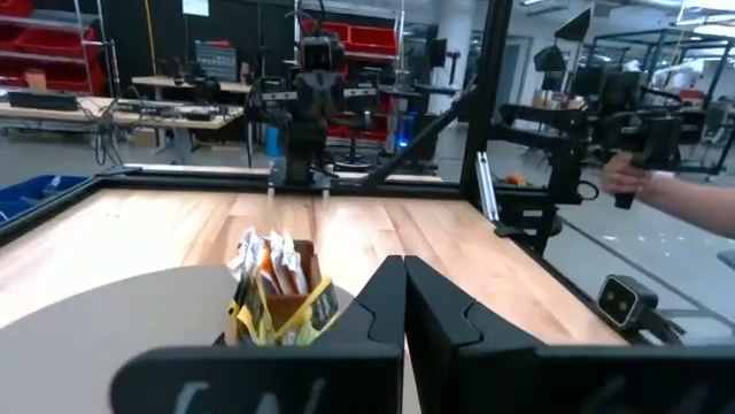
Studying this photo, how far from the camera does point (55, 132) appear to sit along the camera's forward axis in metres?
3.747

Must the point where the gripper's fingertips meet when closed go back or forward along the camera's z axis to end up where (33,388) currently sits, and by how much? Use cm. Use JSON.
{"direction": "forward", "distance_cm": 16.5}

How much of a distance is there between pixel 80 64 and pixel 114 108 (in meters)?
2.465

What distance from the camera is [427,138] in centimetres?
74.8

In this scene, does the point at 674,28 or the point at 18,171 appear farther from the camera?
the point at 674,28

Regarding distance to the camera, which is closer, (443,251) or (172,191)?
(443,251)

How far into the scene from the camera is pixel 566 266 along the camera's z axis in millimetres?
2465

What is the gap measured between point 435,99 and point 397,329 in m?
4.251

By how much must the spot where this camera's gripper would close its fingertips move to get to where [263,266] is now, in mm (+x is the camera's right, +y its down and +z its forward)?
(-109, 33, 235)

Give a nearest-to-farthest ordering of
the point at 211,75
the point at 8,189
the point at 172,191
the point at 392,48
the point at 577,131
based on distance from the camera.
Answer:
the point at 172,191 → the point at 577,131 → the point at 8,189 → the point at 211,75 → the point at 392,48

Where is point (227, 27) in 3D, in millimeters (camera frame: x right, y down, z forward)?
(-1503, -1930, 3889)

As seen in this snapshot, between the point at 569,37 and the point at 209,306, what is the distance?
490.2 centimetres

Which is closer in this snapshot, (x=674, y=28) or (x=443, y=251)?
(x=443, y=251)

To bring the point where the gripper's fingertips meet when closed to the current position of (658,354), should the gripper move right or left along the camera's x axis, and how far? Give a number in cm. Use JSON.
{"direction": "right", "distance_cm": 1.7}

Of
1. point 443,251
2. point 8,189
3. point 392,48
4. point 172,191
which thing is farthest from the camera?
point 392,48

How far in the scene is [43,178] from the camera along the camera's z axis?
2.492m

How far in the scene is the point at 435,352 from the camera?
6.9 centimetres

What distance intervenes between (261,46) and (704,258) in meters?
4.417

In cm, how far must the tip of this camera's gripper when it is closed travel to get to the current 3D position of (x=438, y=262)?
42.7

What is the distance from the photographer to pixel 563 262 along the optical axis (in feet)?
8.263

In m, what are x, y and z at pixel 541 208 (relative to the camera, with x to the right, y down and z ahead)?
(0.384, -0.004, 0.832)

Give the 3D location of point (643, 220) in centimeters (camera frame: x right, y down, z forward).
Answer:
(262.0, 9.5, 353.1)

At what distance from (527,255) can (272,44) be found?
411.8 centimetres

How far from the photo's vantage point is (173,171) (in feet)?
2.456

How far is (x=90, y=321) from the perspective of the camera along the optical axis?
34.6 centimetres

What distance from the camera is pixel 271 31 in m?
3.972

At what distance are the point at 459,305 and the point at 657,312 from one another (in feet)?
1.374
